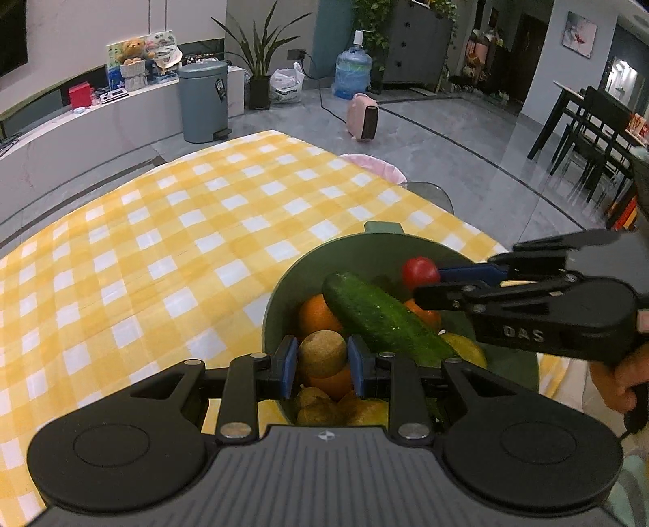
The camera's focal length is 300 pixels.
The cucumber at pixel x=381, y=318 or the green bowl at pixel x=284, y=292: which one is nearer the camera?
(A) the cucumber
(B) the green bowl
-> A
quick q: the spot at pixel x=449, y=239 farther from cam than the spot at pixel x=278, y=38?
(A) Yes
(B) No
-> B
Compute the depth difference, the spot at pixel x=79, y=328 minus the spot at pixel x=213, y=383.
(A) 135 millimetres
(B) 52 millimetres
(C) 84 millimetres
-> A
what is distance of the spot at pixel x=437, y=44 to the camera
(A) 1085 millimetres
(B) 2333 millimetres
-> B
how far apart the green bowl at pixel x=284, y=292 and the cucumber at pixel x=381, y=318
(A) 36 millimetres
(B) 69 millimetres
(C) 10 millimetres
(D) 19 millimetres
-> B
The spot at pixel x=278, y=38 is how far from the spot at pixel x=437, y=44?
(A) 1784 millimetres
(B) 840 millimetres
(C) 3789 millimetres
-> A
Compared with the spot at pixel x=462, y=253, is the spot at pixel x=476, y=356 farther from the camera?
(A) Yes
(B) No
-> B
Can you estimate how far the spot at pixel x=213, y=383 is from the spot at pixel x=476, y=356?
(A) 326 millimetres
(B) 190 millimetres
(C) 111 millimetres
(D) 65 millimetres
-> B
